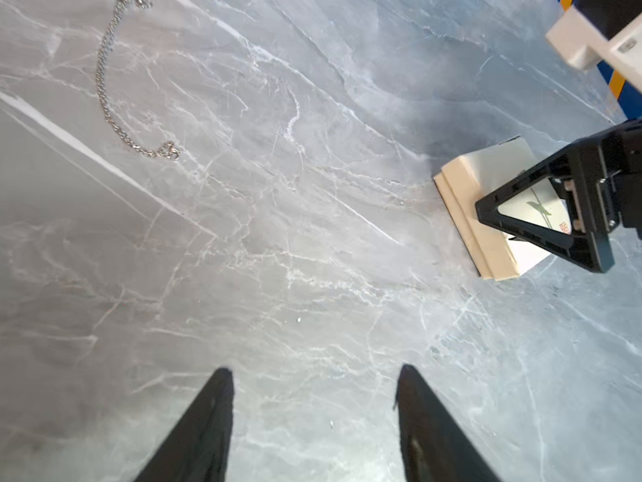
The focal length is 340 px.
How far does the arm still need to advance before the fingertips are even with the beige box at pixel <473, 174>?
About 16.4 centimeters.
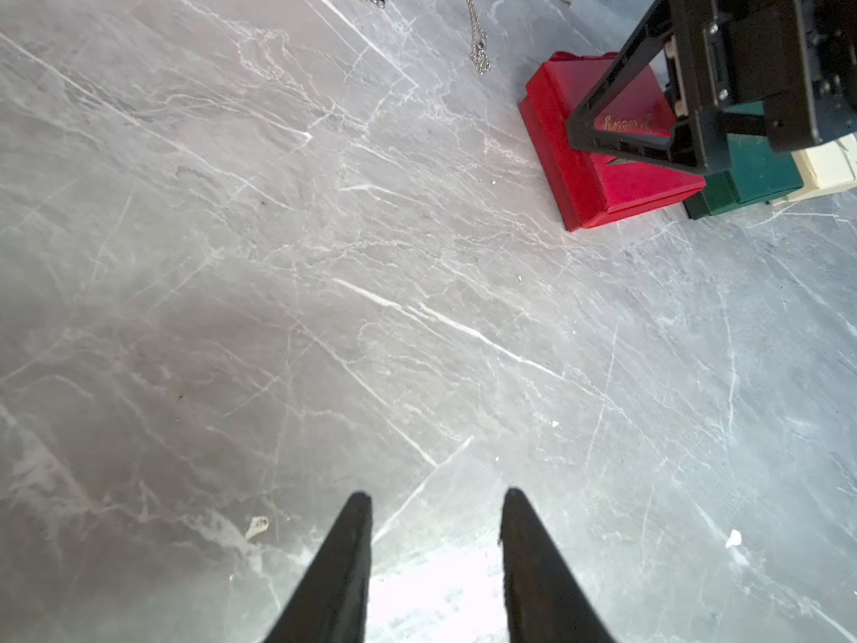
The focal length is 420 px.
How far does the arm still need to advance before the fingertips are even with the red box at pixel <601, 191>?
About 15.2 centimeters.
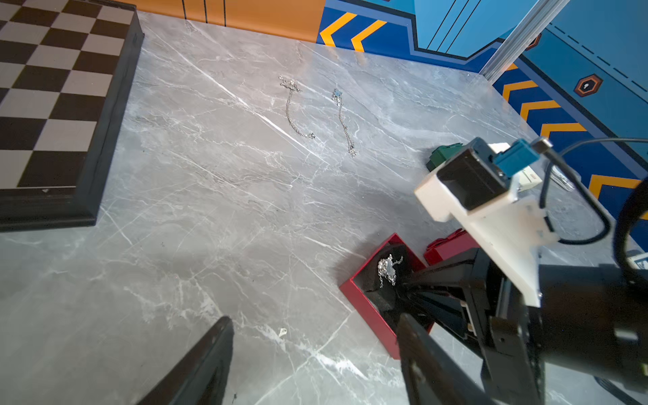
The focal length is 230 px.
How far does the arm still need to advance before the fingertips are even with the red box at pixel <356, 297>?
About 9.6 centimeters.
